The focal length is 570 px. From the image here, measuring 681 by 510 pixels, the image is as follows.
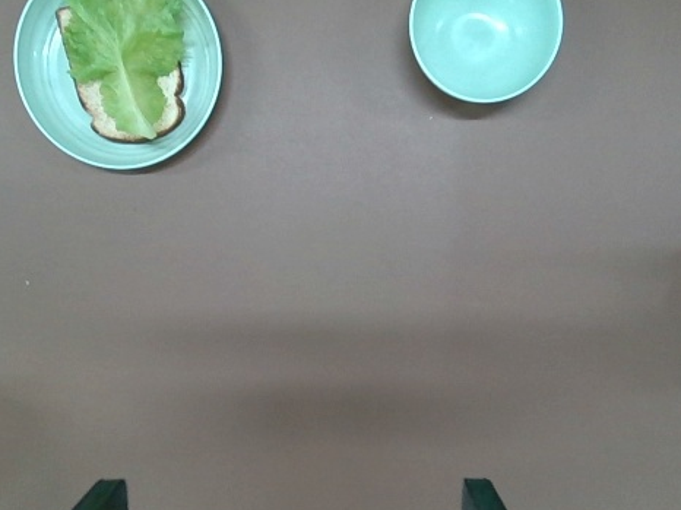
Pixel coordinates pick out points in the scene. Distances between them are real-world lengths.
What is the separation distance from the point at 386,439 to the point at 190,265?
0.272 meters

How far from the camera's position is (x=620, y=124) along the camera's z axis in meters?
0.561

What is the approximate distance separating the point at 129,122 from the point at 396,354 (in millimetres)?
344

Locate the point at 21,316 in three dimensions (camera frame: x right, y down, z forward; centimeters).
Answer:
(-33.6, 6.5, 58.5)

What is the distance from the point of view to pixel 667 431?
23.01 inches

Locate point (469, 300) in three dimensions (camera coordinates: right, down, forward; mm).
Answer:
(131, 46, 575)

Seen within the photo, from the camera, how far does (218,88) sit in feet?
1.831

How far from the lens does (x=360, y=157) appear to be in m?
0.566

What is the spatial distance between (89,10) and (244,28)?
0.145 m

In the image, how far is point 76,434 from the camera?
0.594 metres

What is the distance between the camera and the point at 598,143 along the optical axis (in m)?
0.563

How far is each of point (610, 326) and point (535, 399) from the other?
106mm

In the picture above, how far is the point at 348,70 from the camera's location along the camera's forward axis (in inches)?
22.06

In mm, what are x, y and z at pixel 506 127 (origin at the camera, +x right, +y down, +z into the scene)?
(163, -124, 563)

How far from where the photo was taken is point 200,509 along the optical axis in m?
0.599

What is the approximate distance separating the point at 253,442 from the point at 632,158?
48.0cm

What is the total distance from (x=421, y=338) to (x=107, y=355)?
329mm

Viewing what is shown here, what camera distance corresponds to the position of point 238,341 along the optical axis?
583 millimetres
